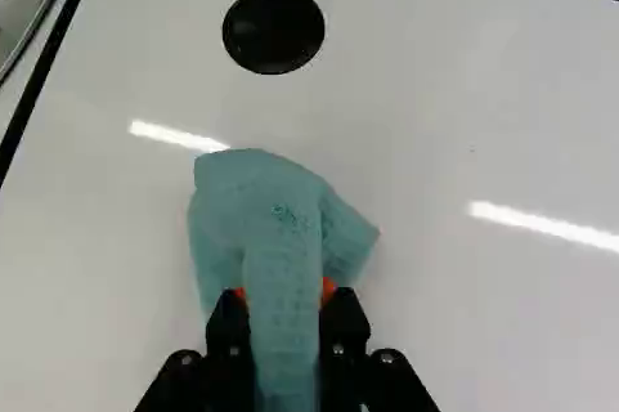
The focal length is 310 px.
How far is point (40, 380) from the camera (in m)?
0.220
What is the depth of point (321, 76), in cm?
25.7
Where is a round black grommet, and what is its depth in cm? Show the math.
Pixel: (272, 31)
Opposite edges: (221, 30), (324, 30)
Span in pixels = 324 − 221 = 103 px
True span ≈ 9.0 cm
Depth = focal length × true span / span in pixels = 310 × 9.0 / 103 = 27.1 cm
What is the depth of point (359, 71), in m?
0.256
